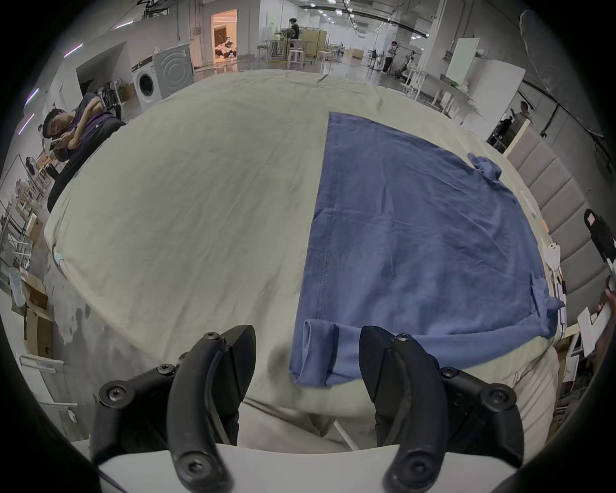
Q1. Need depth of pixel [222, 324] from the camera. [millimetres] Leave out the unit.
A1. 134

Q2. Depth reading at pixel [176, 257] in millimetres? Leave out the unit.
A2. 155

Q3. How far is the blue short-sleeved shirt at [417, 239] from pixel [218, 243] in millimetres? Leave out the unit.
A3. 221

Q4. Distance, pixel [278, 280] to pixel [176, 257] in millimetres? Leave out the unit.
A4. 110

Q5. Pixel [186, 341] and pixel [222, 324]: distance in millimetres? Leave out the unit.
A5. 39

